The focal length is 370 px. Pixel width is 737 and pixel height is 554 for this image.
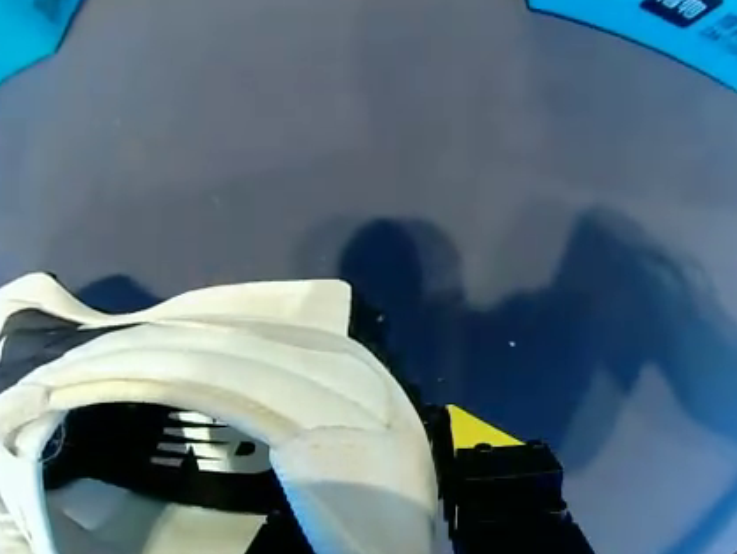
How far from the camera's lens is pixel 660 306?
209 mm

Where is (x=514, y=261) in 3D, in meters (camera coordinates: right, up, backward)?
(0.086, 0.009, -0.206)

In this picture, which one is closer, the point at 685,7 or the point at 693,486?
the point at 685,7

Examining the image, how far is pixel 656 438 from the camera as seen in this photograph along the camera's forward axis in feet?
0.687

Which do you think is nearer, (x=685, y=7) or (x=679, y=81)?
(x=685, y=7)

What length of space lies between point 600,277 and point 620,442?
0.130 meters

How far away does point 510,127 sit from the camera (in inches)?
8.09

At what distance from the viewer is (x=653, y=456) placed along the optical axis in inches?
8.25

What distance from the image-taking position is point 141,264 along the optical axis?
202 mm

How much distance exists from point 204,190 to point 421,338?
0.154m

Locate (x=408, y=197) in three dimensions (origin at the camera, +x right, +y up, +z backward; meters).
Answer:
(0.022, 0.045, -0.205)

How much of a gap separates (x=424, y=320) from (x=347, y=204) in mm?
78

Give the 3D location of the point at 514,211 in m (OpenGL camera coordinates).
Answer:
(0.086, 0.039, -0.206)

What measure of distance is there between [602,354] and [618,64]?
0.227m

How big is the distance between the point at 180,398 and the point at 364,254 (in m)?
0.141

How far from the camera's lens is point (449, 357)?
206 mm

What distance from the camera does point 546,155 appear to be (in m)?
0.206

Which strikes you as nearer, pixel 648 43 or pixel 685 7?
pixel 685 7

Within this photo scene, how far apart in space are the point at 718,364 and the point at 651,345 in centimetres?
10.6

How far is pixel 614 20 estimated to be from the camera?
0.619ft

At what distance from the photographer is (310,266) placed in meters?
0.204
